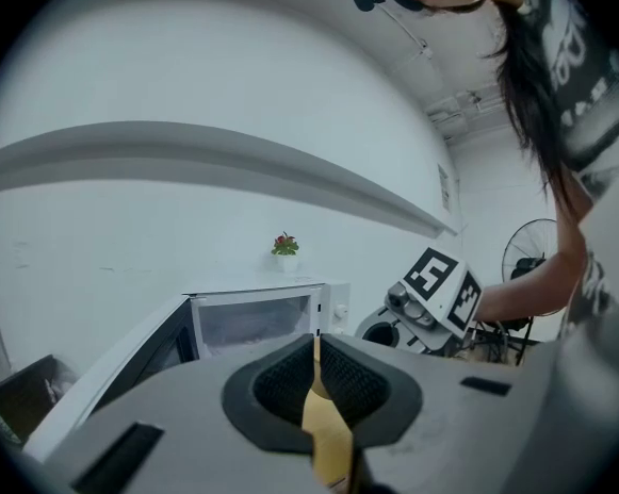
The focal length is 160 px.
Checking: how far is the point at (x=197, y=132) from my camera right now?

I'd estimate 0.453 m.

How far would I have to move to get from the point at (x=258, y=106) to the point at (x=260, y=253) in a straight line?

It's about 0.625 m.

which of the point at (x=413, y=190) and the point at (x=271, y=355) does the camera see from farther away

That would be the point at (x=413, y=190).

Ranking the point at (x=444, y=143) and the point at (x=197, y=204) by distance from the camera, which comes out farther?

It's the point at (x=444, y=143).

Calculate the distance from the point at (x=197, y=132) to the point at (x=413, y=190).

It's about 1.413 m.

